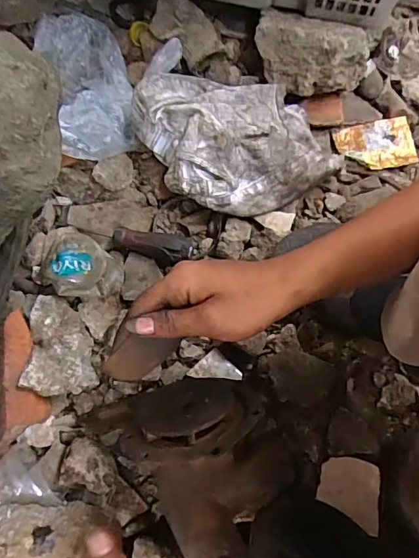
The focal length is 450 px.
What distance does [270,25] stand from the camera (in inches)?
22.41

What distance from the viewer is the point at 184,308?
0.340m

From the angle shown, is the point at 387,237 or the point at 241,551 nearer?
the point at 241,551

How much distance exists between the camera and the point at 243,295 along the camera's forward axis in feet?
1.075

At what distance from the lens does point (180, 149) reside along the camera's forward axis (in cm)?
52.8

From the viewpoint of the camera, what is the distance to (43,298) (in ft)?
1.577

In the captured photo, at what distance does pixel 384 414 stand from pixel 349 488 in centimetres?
9.7

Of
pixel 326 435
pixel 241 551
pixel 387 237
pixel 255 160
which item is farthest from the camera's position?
pixel 255 160

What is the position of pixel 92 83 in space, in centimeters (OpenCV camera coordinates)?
(-14.9, -25.0, 58.3)

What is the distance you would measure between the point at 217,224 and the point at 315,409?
25.2cm

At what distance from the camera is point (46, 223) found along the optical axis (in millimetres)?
545

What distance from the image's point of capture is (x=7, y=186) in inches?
14.90

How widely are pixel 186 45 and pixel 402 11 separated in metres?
0.314

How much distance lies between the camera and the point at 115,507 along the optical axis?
453mm

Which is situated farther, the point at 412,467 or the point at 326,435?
the point at 326,435

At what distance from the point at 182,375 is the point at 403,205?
11.39 inches

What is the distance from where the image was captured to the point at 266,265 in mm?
344

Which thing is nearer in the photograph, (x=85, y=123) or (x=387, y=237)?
(x=387, y=237)

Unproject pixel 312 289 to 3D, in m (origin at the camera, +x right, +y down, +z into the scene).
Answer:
(0.076, 0.008, 0.336)

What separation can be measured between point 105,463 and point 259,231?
319 mm

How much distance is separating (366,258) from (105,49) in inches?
18.33

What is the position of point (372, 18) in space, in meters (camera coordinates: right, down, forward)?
(0.204, -0.328, 0.584)

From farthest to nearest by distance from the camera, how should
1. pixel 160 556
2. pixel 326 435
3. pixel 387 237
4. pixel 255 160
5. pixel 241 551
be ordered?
pixel 255 160
pixel 326 435
pixel 160 556
pixel 387 237
pixel 241 551
